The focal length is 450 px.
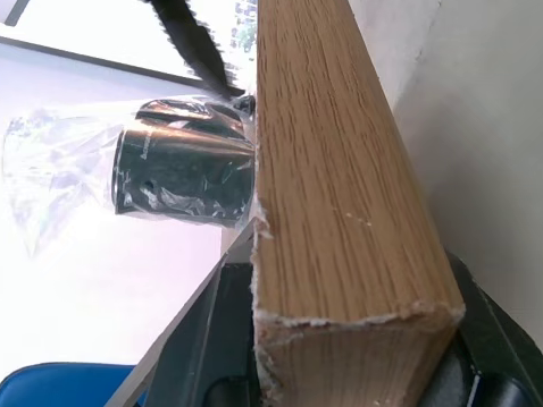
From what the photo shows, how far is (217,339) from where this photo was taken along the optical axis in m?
0.064

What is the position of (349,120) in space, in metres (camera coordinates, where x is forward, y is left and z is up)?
(0.083, -0.014, 0.015)

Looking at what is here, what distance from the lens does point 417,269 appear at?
6.0 centimetres

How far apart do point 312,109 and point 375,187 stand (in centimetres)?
2.3

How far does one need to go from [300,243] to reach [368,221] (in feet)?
0.035

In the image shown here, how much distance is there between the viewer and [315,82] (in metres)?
0.093

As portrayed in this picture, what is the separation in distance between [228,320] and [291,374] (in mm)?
12

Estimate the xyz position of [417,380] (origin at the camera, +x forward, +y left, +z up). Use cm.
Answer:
(6.6, -2.2, -2.7)

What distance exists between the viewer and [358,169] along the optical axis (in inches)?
2.86

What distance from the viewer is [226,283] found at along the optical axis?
0.073m

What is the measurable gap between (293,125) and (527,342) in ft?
0.173

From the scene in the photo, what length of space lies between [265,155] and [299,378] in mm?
36

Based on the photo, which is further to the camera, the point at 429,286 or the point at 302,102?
the point at 302,102

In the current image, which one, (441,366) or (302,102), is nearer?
(441,366)

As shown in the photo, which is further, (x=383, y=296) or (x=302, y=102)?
(x=302, y=102)

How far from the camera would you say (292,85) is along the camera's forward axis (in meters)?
0.091

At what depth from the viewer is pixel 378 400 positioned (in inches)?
2.83

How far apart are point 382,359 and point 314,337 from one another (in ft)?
0.035

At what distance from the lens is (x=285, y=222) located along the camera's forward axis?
66 mm

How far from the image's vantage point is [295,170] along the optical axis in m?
0.072

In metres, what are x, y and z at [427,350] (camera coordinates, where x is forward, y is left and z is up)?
(0.058, -0.021, -0.020)
